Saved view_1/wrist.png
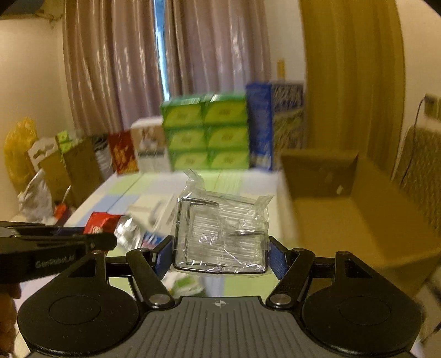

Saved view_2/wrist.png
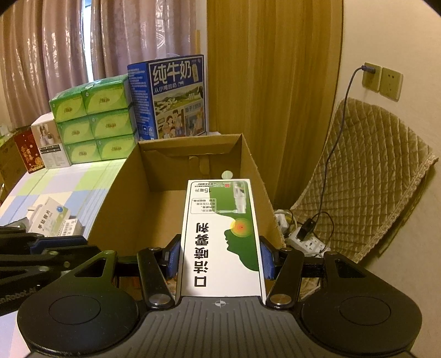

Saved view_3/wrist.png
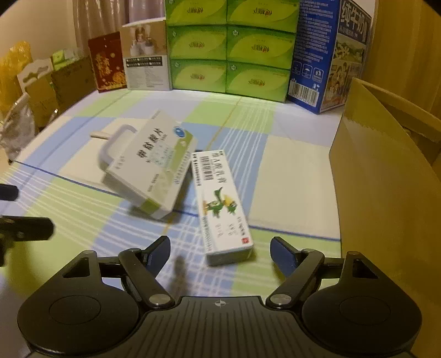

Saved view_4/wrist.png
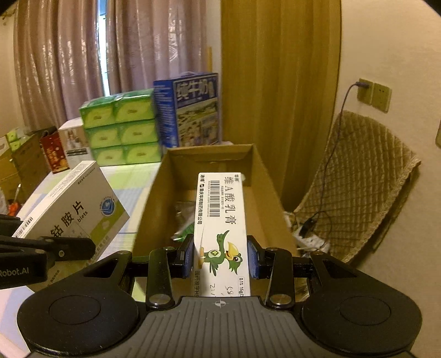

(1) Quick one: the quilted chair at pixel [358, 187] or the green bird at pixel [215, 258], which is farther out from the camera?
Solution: quilted chair
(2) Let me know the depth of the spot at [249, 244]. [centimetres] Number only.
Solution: 12.5
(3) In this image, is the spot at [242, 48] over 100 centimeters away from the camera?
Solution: no
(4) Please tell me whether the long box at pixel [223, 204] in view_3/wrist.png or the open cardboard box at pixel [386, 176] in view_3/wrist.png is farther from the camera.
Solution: long box
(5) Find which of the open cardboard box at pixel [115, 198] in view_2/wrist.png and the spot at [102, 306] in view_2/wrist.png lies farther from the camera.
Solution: open cardboard box at pixel [115, 198] in view_2/wrist.png
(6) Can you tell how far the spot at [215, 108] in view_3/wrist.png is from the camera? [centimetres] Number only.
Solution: 37.0
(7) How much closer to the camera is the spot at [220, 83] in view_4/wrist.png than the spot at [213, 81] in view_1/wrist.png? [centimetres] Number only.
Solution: 68.3
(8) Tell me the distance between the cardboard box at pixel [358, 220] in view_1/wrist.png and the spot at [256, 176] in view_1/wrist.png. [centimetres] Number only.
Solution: 33.0
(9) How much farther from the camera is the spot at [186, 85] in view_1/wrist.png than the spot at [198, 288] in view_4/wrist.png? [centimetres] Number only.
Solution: 127.1
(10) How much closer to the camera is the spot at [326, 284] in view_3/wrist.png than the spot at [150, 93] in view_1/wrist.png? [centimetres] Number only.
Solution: 129.2
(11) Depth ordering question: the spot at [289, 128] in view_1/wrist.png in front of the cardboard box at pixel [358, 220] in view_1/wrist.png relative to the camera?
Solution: no
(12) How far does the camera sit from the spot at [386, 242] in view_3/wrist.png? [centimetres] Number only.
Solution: 10.1
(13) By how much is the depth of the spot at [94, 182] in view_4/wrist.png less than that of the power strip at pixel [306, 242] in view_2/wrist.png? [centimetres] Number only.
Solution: 48.3
